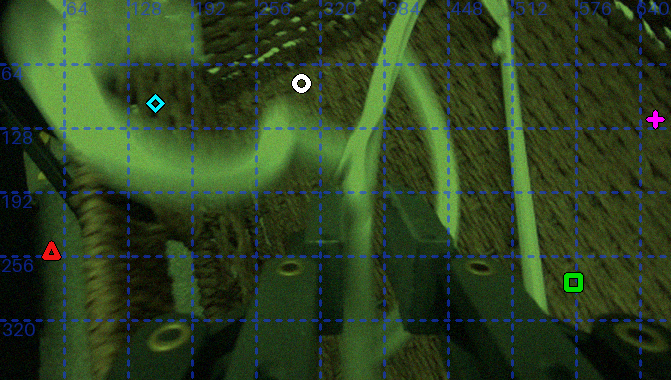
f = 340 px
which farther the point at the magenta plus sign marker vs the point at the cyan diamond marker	The point at the magenta plus sign marker
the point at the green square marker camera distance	16 centimetres
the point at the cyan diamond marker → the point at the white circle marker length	11 centimetres
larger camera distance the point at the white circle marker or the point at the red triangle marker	The point at the red triangle marker
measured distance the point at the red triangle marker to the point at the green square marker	139 centimetres
